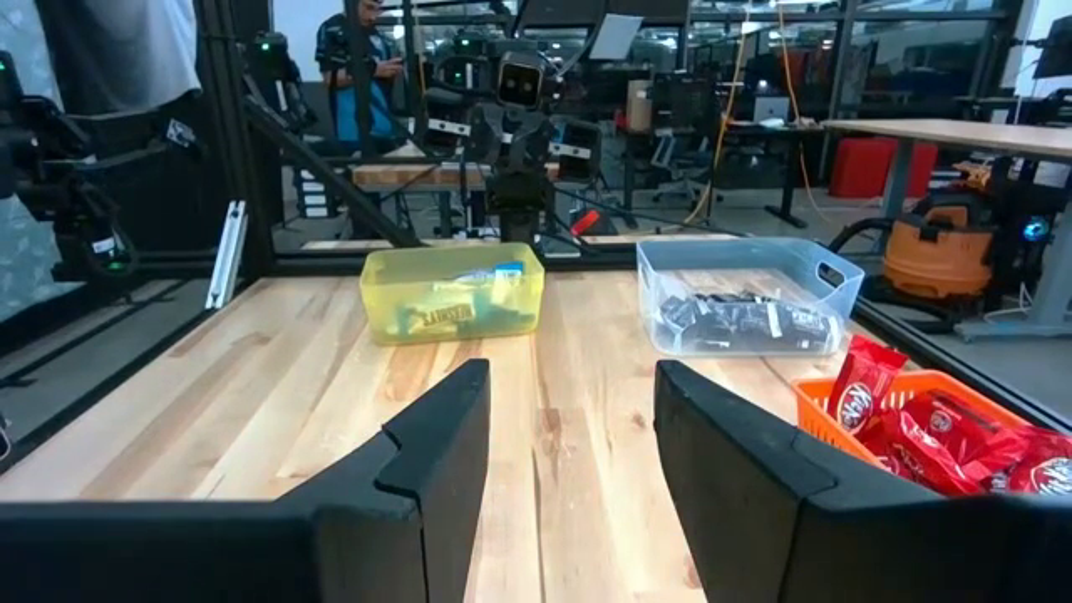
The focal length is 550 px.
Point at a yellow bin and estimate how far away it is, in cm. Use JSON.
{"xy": [444, 293], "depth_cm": 54.8}
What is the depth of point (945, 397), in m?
0.344
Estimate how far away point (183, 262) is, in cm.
78.2
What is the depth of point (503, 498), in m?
0.344
